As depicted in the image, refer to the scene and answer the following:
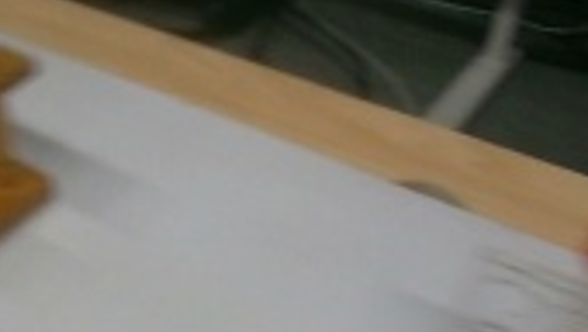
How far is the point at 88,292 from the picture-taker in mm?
341

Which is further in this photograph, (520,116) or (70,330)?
(520,116)

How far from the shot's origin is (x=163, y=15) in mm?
1747

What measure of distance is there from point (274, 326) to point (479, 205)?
0.17m

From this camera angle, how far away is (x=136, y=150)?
43.2cm

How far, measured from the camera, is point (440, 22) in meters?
1.96

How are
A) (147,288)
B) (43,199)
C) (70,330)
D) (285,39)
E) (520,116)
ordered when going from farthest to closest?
(285,39), (520,116), (43,199), (147,288), (70,330)

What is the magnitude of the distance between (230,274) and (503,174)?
20.2cm

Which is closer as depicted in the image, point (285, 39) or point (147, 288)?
point (147, 288)

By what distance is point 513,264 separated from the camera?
392mm

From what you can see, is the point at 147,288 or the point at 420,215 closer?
the point at 147,288

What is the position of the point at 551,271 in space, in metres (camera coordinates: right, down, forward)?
(0.123, 0.052, 0.393)

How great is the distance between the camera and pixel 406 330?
1.142ft

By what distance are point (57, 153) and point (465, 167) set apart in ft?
0.81

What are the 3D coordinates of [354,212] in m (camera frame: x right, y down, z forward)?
(0.030, 0.025, 0.410)

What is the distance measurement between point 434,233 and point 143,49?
10.70 inches

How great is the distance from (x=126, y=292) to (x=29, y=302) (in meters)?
0.05

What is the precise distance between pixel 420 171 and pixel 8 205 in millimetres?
247

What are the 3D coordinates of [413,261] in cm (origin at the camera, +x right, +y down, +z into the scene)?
(5.7, 4.7, 38.6)

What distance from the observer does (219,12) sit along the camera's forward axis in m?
1.79

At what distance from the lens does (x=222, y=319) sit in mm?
340

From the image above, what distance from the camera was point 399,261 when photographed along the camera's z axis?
1.262ft

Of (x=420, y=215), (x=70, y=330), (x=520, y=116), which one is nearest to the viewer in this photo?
(x=70, y=330)
